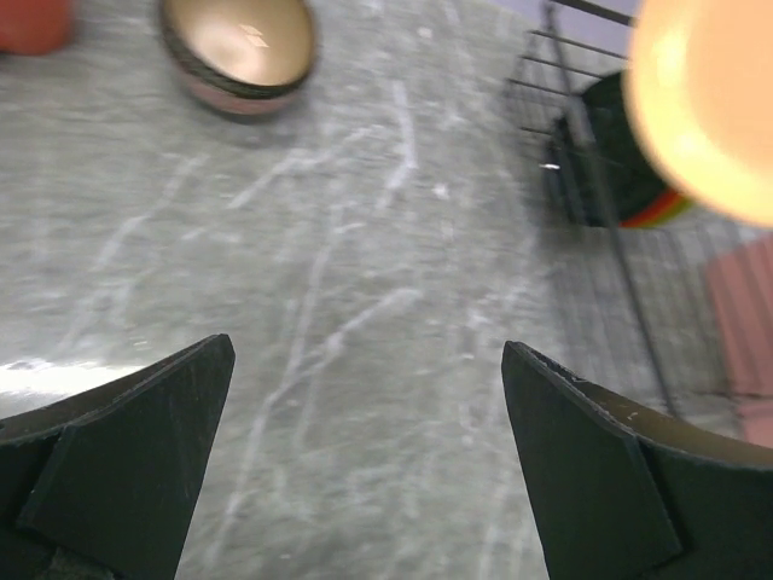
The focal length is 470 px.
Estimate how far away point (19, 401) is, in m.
0.27
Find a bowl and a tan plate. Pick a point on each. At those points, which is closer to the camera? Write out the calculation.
Bowl: at (243, 54), depth ≈ 37.7 cm
Tan plate: at (698, 79), depth ≈ 27.3 cm
Depths: 27.3 < 37.7
Answer: tan plate
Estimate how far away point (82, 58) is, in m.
0.35
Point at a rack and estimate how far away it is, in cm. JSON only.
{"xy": [637, 301], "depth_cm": 36.4}
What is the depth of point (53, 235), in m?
0.31
